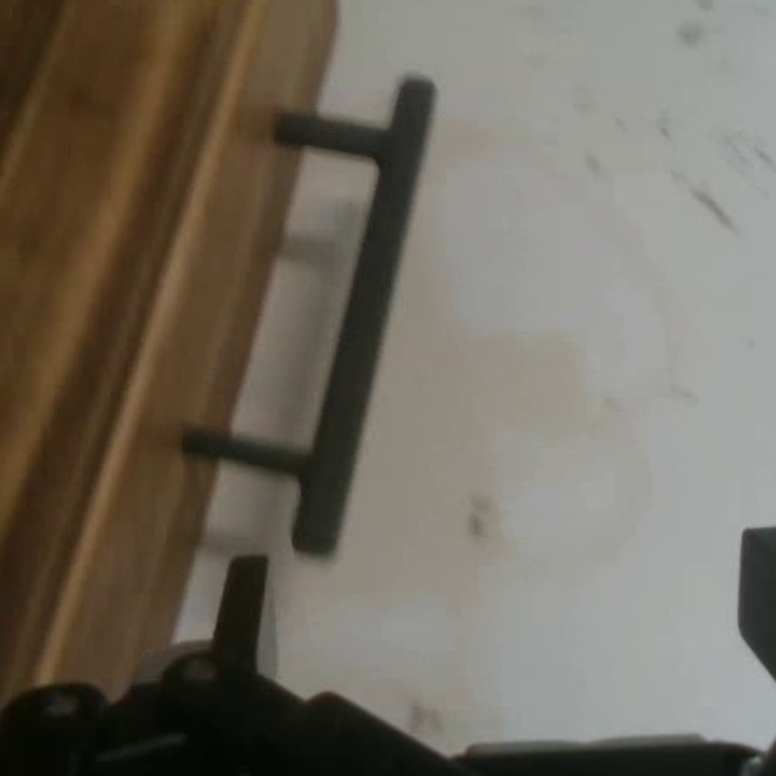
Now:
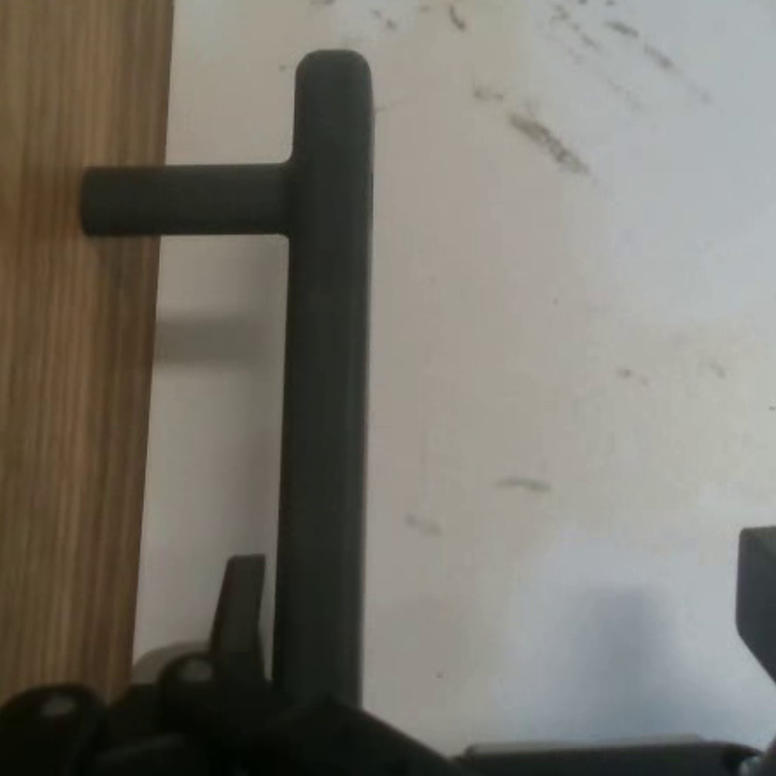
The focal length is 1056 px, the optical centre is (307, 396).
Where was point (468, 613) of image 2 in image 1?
[632, 456]
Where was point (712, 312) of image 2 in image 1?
out of view
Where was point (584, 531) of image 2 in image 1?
[709, 423]
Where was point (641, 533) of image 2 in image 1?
[744, 429]
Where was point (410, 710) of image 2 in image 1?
[590, 504]
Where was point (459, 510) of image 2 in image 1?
[634, 399]
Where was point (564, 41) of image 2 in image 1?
[728, 156]
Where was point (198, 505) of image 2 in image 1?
[470, 370]
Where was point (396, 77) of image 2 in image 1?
[623, 157]
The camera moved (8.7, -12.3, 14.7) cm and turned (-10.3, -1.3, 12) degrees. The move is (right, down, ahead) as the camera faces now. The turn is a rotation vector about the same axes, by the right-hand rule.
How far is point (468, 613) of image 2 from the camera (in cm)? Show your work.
Match in image 1: (632, 456)
Lens distortion: small
Without the rotation = (632, 456) rotated by (10.3, 1.3, -12) degrees = (648, 193)
Parallax in y = 193 − 613 = -420 px
Pixels from centre = 193 − 396 = -203 px
Depth = (focal length × move down − pixels from centre × move ahead) ÷ parallax = (1056 × (-12.3) − (-203) × 14.7) ÷ (-420) = (-12988.8 − (-2984.1)) ÷ (-420) = -10004.7 ÷ (-420) = 23.8 cm
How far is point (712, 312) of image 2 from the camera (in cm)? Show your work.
Match in image 1: out of view, so can't triangulate
Estimated depth ≈ 24.7 cm
